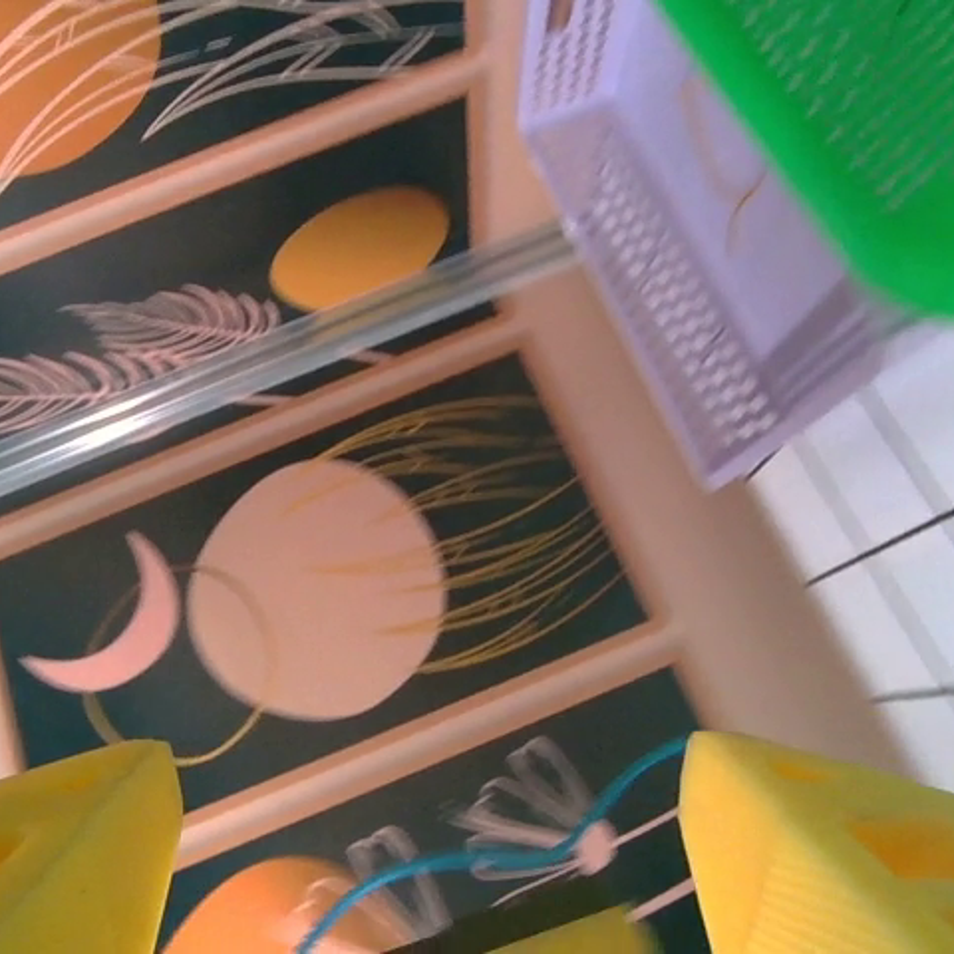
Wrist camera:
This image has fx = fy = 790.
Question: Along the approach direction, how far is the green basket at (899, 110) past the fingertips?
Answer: 25.8 centimetres

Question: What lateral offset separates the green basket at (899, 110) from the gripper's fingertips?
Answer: 18.1 centimetres right

